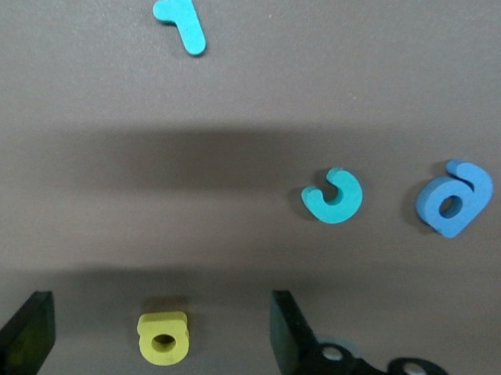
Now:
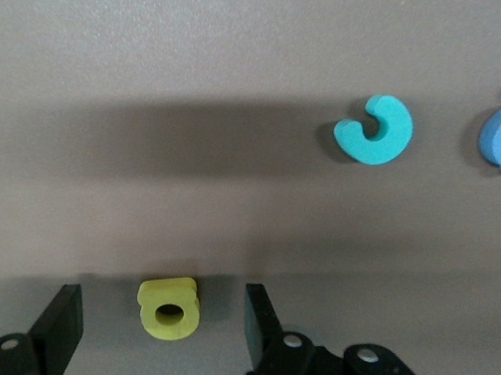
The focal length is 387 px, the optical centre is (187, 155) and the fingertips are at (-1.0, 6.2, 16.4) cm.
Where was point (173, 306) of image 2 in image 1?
[167, 336]
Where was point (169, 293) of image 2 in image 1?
[164, 325]
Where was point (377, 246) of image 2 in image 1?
[337, 288]
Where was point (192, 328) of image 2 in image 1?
[182, 355]
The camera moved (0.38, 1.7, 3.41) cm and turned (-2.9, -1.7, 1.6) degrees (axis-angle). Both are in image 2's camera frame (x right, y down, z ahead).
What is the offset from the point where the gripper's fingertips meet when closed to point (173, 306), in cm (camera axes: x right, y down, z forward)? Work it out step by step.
In image 1: (167, 336)
Lens distortion: small
With the camera's turn undone = (167, 336) rotated by (2.9, 1.7, -1.6) degrees = (183, 313)
Shift in x = 183 - 173 = 10 px
Pixels from centre = 183 - 187 = -4 px
Depth = (focal length × move right - pixels from centre × move ahead) / shift = (387 × 0.38 - (-4) × 3.41) / 10 = (147.06 - (-13.64)) / 10 = 160.7 / 10 = 16.1 cm
Right of the camera = (x - centre x) × depth / focal length = (173 - 187) × 16.1 / 387 = -0.6 cm
Down from the camera = (y - centre y) × depth / focal length = (306 - 155) × 16.1 / 387 = 6.3 cm
From the fingertips = (right, down, depth) - fingertips = (-0.6, 6.3, 16.1) - (-1.0, 6.2, 16.4) = (0.4, 0.1, -0.3) cm
Between the fingers? yes
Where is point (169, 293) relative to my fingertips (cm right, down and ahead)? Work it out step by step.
In image 1: (164, 325)
Lens distortion: small
With the camera's turn undone = (164, 325) rotated by (2.9, 1.7, -1.6) degrees = (180, 302)
Shift in x = 180 - 169 = 11 px
Pixels from centre = 180 - 187 = -7 px
Depth = (focal length × move right - pixels from centre × move ahead) / shift = (387 × 0.38 - (-7) × 3.41) / 11 = (147.06 - (-23.87)) / 11 = 170.93 / 11 = 15.5 cm
Right of the camera = (x - centre x) × depth / focal length = (169 - 187) × 15.5 / 387 = -0.7 cm
Down from the camera = (y - centre y) × depth / focal length = (293 - 155) × 15.5 / 387 = 5.5 cm
From the fingertips = (right, down, depth) - fingertips = (-0.7, 5.5, 15.5) - (-1.0, 6.2, 16.4) = (0.3, -0.7, -0.9) cm
Between the fingers? yes
